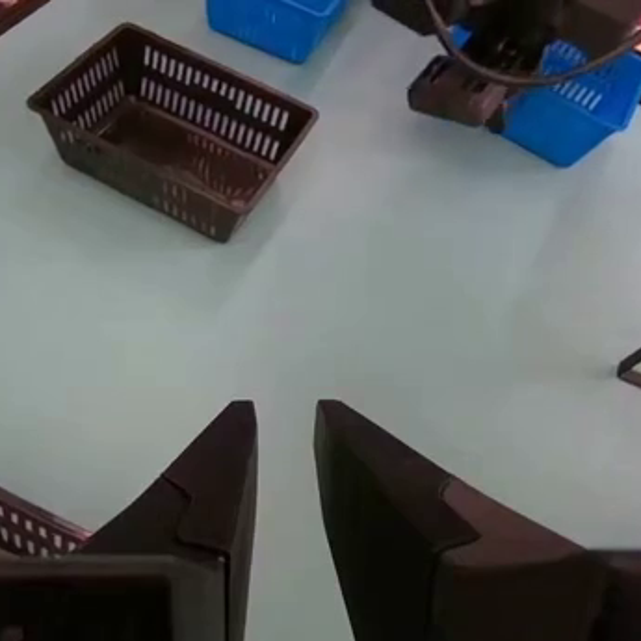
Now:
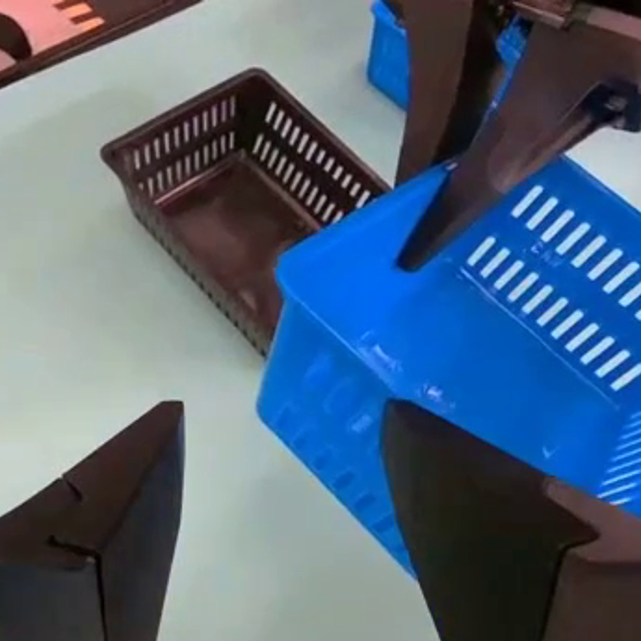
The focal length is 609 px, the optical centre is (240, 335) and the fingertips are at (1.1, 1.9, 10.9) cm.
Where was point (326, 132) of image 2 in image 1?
[202, 58]
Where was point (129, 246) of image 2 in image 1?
[68, 184]
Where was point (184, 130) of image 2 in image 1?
[87, 79]
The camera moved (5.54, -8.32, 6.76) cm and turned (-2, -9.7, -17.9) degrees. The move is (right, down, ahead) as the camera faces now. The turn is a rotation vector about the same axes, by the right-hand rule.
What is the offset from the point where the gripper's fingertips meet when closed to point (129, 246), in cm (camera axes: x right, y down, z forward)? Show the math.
Match in image 1: (68, 184)
Lens distortion: small
Without the rotation = (68, 184) rotated by (2, 9.7, 17.9) degrees = (229, 136)
Disparity in y = 136 - 246 = -110 px
Pixels from centre = 136 - 335 = -199 px
Depth = (focal length * move down - pixels from centre * move ahead) / disparity = (609 * (-8.32) - (-199) * 6.76) / (-110) = (-5066.88 - (-1345.24)) / (-110) = -3721.64 / (-110) = 33.8 cm
Right of the camera = (x - centre x) * depth / focal length = (129 - 240) * 33.8 / 609 = -6.2 cm
Down from the camera = (y - centre y) * depth / focal length = (246 - 335) * 33.8 / 609 = -4.9 cm
From the fingertips = (right, down, depth) - fingertips = (-6.2, -4.9, 33.8) - (1.1, 1.9, 10.9) = (-7.3, -6.8, 22.9) cm
Would closing now pinch that exact spot? no
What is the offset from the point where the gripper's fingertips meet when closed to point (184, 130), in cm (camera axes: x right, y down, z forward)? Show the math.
Match in image 1: (87, 79)
Lens distortion: small
Without the rotation = (87, 79) rotated by (2, 9.7, 17.9) degrees = (278, 39)
Disparity in x = 278 - 184 = 94 px
Pixels from centre = 278 - 240 = 38 px
Depth = (focal length * move right - pixels from centre * move ahead) / disparity = (609 * 5.54 - 38 * 6.76) / 94 = (3373.86 - 256.88) / 94 = 3116.98 / 94 = 33.2 cm
Right of the camera = (x - centre x) * depth / focal length = (184 - 240) * 33.2 / 609 = -3.1 cm
Down from the camera = (y - centre y) * depth / focal length = (130 - 335) * 33.2 / 609 = -11.2 cm
From the fingertips = (right, down, depth) - fingertips = (-3.1, -11.2, 33.2) - (1.1, 1.9, 10.9) = (-4.2, -13.1, 22.3) cm
Would closing now pinch that exact spot? no
